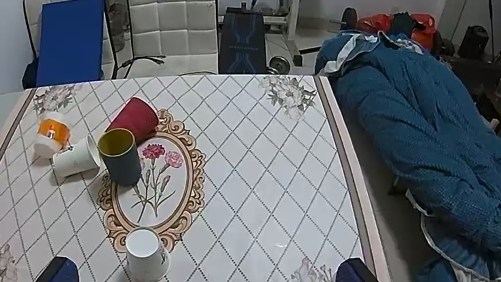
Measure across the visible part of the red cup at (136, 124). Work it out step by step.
Actual size ≈ 8.7 cm
Endpoints: (120, 111), (151, 135)
Apparent size = √((151 − 120)² + (135 − 111)²) = 39 px
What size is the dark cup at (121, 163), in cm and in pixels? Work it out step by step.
Actual size ≈ 11.8 cm
Endpoints: (112, 129), (127, 186)
Apparent size = √((127 − 112)² + (186 − 129)²) = 59 px
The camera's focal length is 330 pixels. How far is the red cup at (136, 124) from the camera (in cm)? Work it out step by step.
Distance from the camera = focal length × actual size ÷ apparent size = 330 × 8.7 ÷ 39 = 73.6 cm
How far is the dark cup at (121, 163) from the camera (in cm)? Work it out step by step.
Distance from the camera = focal length × actual size ÷ apparent size = 330 × 11.8 ÷ 59 = 66.0 cm
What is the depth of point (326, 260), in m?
0.547
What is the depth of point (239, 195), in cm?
63.9
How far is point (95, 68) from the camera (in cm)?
127.2
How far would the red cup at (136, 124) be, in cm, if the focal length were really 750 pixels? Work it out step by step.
Distance from the camera = focal length × actual size ÷ apparent size = 750 × 8.7 ÷ 39 = 167.3 cm
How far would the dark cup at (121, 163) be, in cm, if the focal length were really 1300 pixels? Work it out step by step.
Distance from the camera = focal length × actual size ÷ apparent size = 1300 × 11.8 ÷ 59 = 260.0 cm
